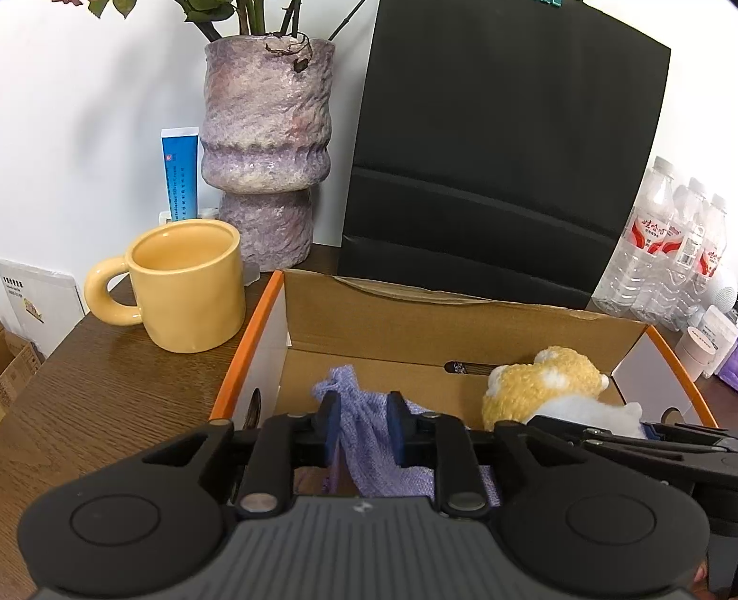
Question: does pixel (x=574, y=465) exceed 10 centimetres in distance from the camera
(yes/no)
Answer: No

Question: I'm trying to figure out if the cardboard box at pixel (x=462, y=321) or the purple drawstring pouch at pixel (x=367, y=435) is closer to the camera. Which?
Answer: The purple drawstring pouch

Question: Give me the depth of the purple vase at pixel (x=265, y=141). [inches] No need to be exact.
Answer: Approximately 11 inches

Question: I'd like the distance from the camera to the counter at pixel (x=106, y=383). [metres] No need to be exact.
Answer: Approximately 0.22 metres

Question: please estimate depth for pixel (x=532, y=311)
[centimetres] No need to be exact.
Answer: Approximately 25 centimetres

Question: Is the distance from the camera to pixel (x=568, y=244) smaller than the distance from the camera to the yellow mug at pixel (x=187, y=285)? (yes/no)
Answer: No

